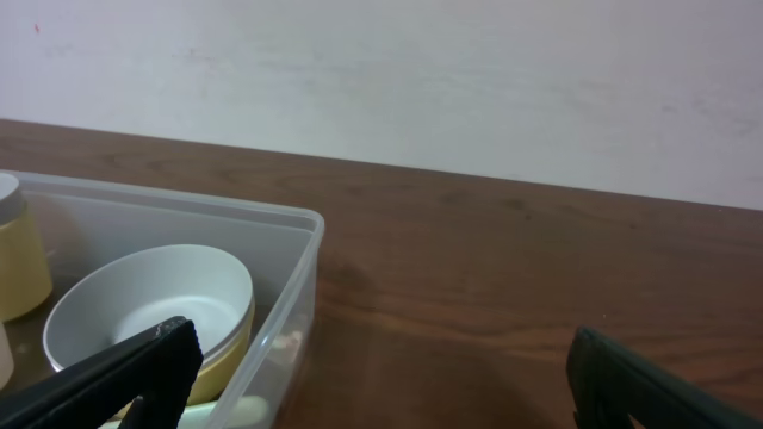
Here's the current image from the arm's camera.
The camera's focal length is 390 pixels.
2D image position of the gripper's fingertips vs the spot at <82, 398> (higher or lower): higher
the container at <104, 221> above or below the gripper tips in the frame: above
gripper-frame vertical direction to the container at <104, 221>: down
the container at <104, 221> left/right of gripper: left
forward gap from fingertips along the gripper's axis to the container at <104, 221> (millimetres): 212
